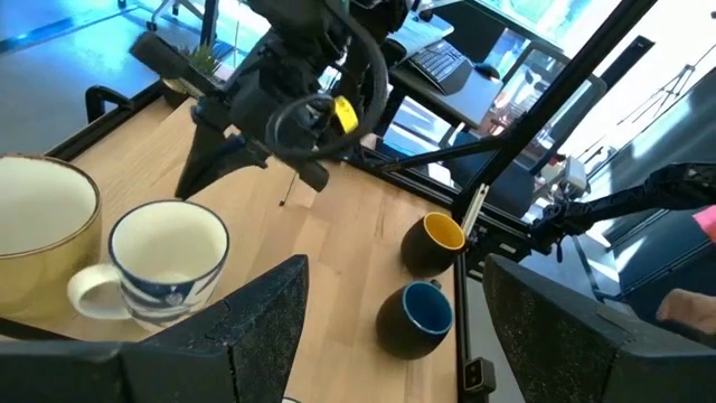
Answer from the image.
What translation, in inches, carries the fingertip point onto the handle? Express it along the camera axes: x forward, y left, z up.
(7.5, 9.0, -1.5)

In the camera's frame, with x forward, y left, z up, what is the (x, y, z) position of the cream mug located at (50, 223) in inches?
(9.6, 8.3, -0.5)

